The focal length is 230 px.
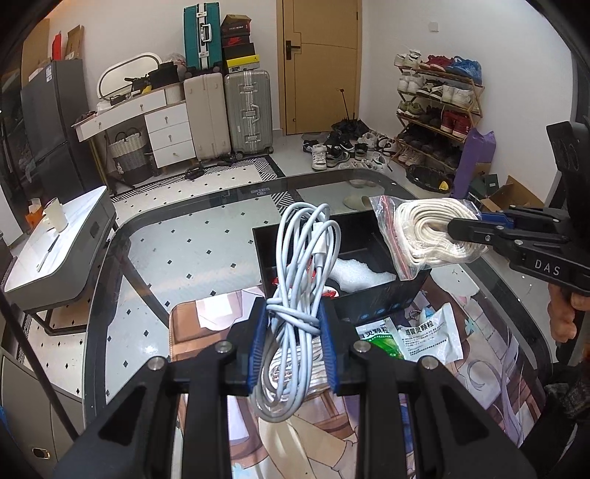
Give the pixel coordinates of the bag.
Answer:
[423, 232]

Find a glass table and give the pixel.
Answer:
[184,235]

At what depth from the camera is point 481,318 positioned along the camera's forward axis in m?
0.231

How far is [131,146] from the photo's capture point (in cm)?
134.4

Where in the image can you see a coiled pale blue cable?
[306,258]

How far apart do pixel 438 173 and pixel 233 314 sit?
1.127m

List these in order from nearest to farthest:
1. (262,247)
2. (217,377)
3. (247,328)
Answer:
(217,377) → (247,328) → (262,247)

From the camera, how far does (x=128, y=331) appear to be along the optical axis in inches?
9.93

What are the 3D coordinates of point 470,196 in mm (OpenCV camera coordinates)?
(1084, -297, 1054)

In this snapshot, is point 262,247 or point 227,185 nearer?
point 262,247

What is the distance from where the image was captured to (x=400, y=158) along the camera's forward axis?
1.673 meters

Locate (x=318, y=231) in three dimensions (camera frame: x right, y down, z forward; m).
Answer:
(0.013, -0.007, 0.121)

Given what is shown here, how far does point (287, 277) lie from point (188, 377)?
0.214 ft

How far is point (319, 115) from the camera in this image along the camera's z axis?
214.9cm

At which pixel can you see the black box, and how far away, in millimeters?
(375,295), 207 millimeters

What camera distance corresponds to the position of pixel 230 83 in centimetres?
129.9

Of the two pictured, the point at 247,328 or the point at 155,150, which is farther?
the point at 155,150

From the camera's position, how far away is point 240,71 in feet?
4.344

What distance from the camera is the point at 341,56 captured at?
1713mm

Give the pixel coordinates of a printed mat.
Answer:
[479, 350]

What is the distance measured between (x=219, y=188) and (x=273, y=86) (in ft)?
4.188

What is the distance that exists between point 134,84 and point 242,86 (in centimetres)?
92.6
